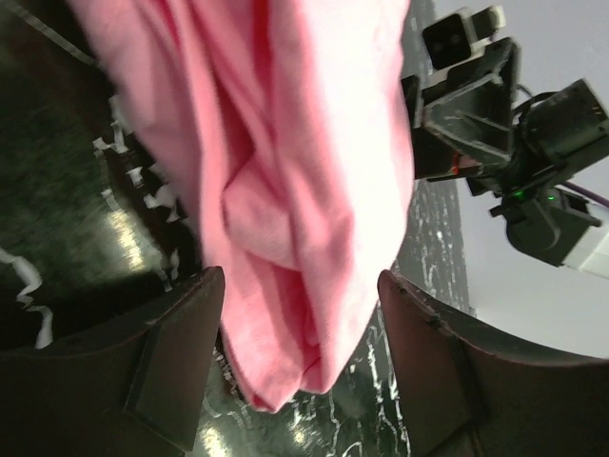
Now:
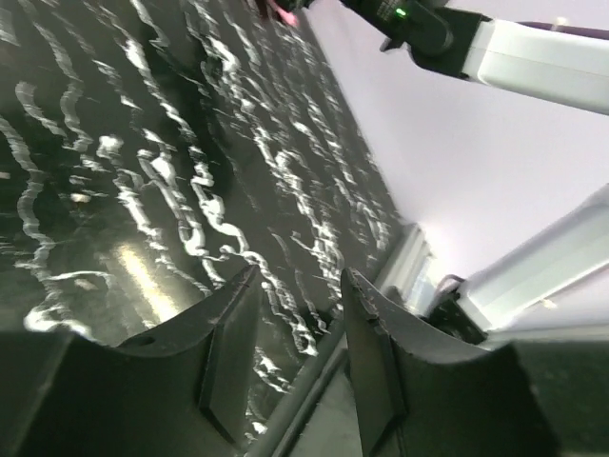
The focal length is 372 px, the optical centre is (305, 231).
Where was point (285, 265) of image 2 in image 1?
hidden
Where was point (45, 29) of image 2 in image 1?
hidden
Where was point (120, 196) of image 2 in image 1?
[368, 356]
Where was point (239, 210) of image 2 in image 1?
hidden
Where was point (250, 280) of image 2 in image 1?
on the gripper
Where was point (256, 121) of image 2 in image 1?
[423, 239]
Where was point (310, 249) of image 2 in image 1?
hidden
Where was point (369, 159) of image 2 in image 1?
[462, 253]
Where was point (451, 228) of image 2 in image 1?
[507, 323]
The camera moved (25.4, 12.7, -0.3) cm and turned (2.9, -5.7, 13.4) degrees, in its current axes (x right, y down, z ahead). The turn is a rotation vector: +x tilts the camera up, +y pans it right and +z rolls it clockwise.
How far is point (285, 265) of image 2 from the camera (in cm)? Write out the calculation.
In image 1: hidden, so can't triangulate
Depth by eye ≈ 42.5 cm
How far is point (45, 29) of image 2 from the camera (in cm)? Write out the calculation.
In image 1: hidden, so can't triangulate
Depth by eye ≈ 28.4 cm
